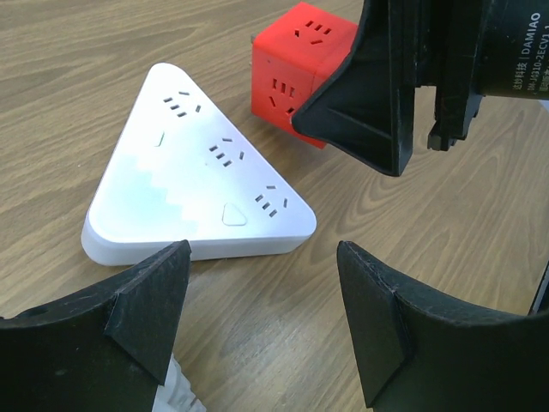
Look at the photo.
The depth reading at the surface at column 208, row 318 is 0.205 m.
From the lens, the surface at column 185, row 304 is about 0.202 m away.
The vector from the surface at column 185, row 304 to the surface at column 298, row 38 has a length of 0.171 m.
